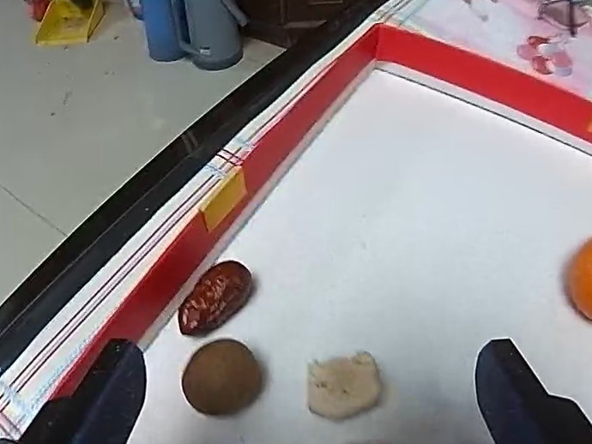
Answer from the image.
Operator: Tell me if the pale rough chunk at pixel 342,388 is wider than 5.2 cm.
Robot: no
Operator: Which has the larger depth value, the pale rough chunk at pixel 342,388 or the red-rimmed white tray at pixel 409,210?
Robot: the red-rimmed white tray
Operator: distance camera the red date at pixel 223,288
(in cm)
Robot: 18.1 cm
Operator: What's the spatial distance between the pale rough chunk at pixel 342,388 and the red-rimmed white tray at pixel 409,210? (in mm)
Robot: 85 mm
